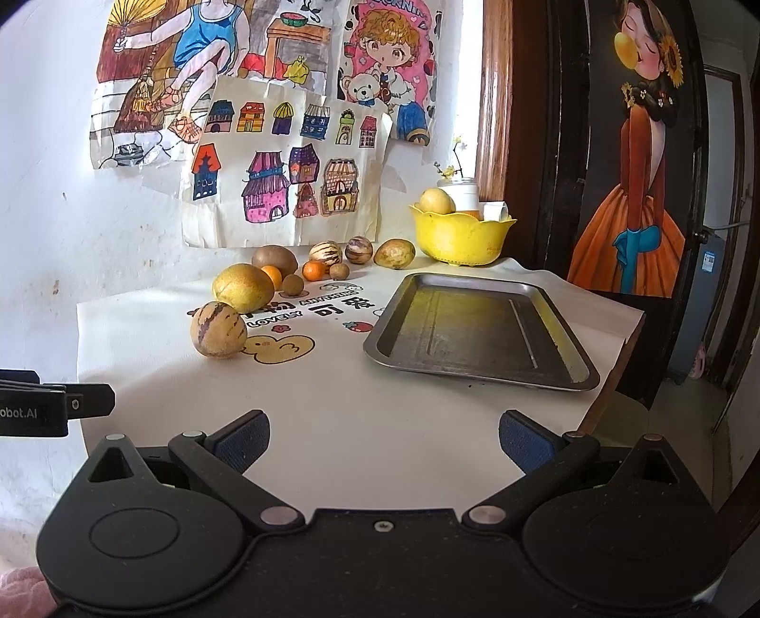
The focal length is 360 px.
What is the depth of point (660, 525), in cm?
4.2
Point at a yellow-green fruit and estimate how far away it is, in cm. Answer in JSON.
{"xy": [243, 286], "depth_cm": 34.8}
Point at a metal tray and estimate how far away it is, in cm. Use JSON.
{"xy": [447, 324], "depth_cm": 38.6}
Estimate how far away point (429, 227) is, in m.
0.62
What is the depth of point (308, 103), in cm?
47.9
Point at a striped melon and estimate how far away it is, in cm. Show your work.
Pixel: (326, 252)
Edges: (309, 258), (340, 251)
Span in the image = sqrt((340 - 309)^2 + (258 - 251)^2) = 32 px
Actual span ≈ 5.0 cm
Depth = focal length * actual span / span in the image = 360 * 5.0 / 32 = 56.2 cm
